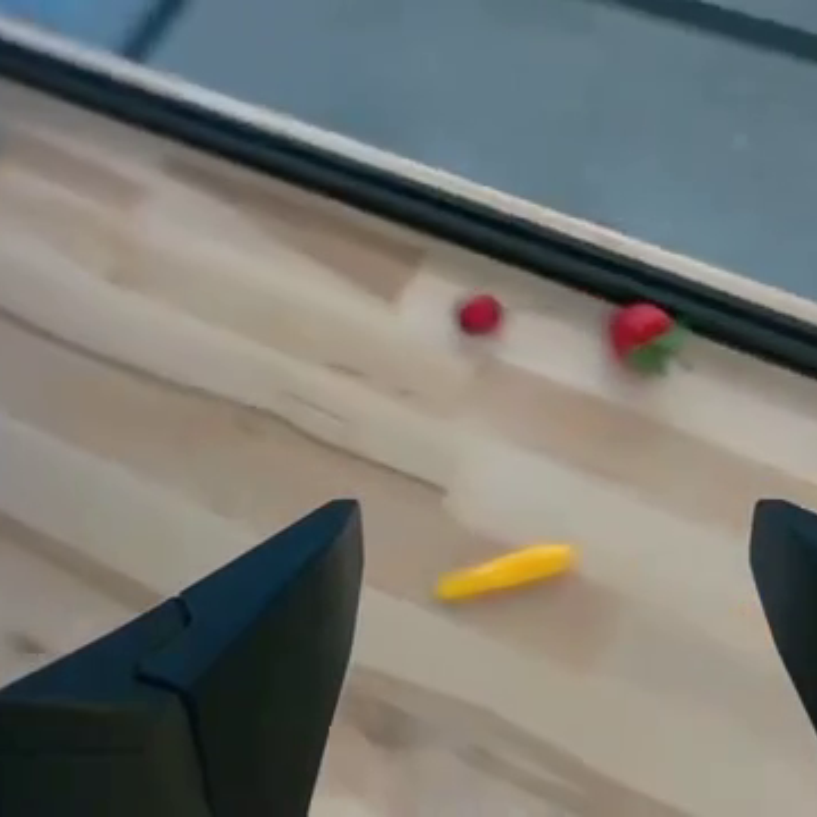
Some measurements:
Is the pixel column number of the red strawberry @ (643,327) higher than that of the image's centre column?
yes
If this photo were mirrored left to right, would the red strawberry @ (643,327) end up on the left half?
yes
